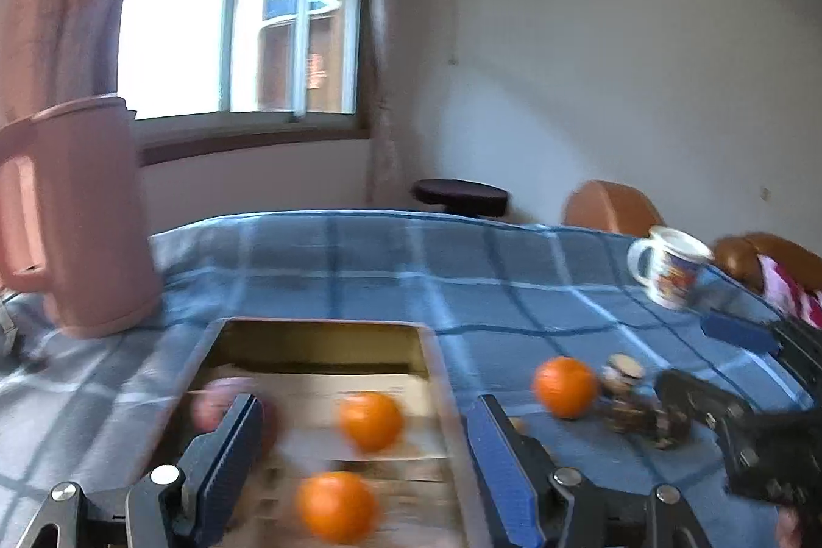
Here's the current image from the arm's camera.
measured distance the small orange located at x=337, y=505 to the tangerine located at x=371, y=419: 6.3 centimeters
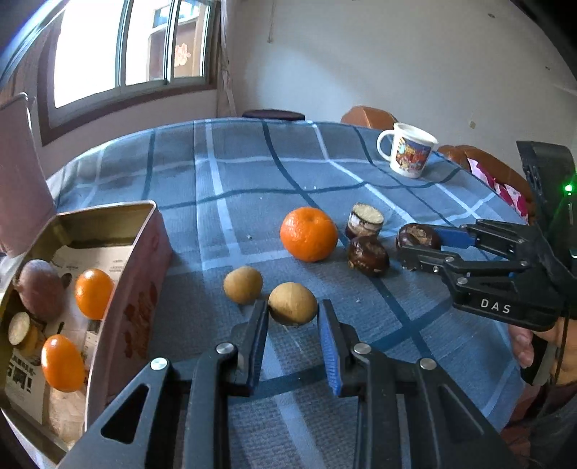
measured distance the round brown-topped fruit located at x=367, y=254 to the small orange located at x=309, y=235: 4.8 centimeters
